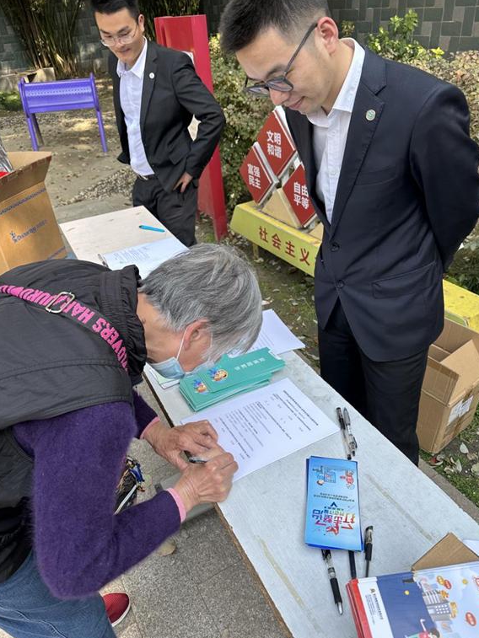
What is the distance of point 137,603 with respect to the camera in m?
1.90

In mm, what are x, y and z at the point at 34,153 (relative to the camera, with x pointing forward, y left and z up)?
(2831, 1234, 994)

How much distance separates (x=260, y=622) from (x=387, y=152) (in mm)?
1729

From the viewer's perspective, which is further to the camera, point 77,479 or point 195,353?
point 195,353

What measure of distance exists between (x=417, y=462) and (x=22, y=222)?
2.55 m

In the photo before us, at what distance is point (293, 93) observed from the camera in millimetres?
1334

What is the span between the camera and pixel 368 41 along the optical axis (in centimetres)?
582

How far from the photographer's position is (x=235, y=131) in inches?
174

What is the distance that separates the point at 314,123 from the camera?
151 cm

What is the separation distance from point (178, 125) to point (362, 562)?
102 inches

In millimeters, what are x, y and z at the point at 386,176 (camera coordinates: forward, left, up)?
(1365, -429, 416)

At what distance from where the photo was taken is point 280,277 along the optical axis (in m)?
4.11

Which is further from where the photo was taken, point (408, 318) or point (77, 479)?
point (408, 318)

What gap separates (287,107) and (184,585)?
185cm

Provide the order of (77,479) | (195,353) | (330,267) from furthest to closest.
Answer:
(330,267) → (195,353) → (77,479)

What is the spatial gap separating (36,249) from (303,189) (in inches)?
72.5

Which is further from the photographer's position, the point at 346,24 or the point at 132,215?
the point at 346,24

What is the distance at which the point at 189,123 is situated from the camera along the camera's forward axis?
2.98m

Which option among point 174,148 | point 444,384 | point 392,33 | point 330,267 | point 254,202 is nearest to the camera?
point 330,267

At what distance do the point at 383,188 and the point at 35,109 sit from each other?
7187mm

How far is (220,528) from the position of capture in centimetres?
213

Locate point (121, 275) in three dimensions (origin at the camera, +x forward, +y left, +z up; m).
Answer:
(1.10, 0.28, 0.10)

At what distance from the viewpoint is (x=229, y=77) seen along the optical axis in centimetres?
422
